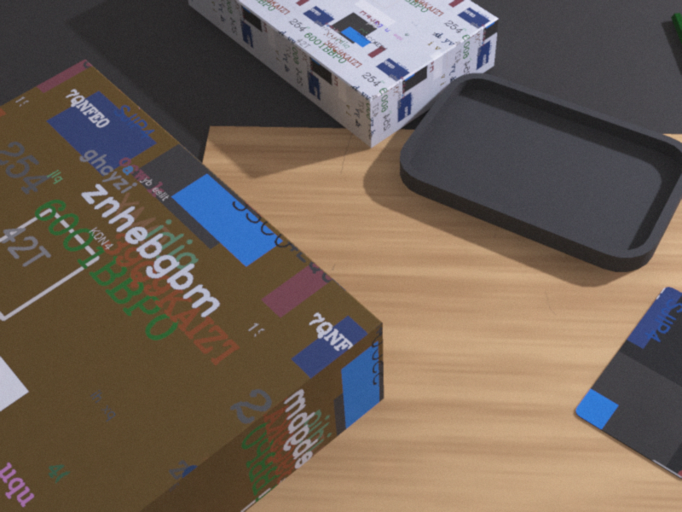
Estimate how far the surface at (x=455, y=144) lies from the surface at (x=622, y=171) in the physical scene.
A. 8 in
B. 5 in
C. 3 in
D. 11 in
C
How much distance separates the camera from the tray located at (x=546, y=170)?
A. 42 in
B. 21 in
B
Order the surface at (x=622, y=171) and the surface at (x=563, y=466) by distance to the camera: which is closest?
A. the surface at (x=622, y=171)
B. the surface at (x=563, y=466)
B
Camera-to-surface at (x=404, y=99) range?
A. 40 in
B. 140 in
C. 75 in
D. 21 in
D
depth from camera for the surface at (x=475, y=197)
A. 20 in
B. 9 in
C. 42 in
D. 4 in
A
